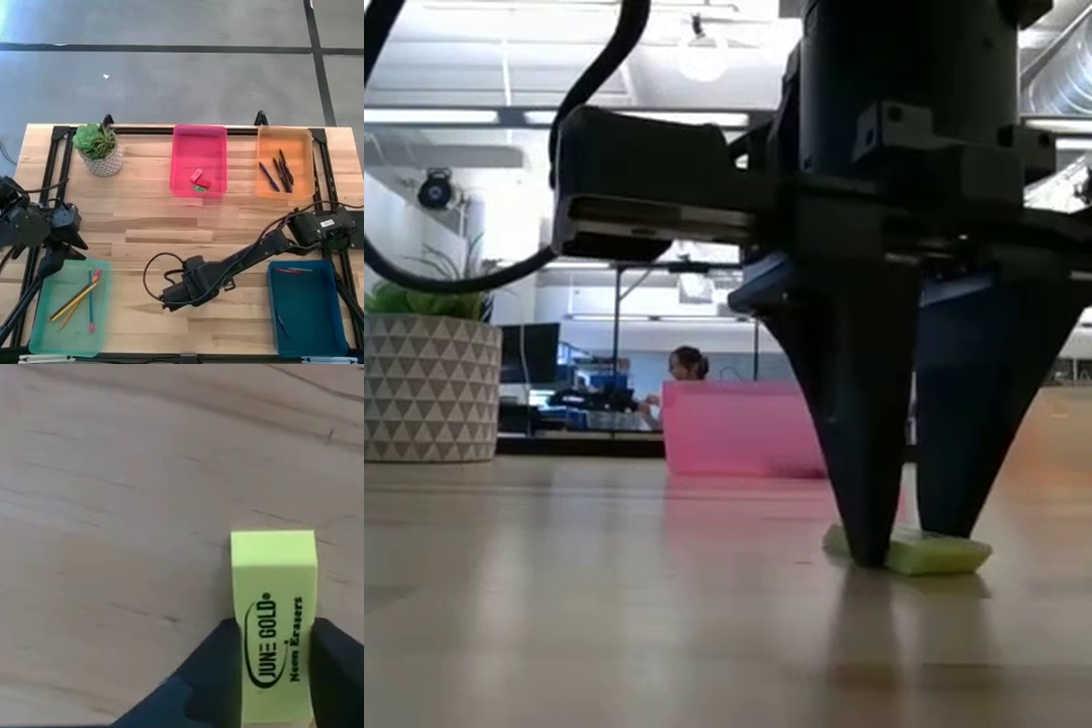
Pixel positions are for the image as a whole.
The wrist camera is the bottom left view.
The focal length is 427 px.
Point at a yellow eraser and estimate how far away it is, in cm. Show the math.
Pixel: (273, 624)
Endpoints: (274, 531), (274, 723)
Apparent size = 723 - 531 = 192 px
Actual size ≈ 4.5 cm
Depth = focal length × actual size / apparent size = 427 × 4.5 / 192 = 10.0 cm
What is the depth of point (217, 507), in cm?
9.4
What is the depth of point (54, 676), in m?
0.11
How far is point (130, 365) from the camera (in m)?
0.09
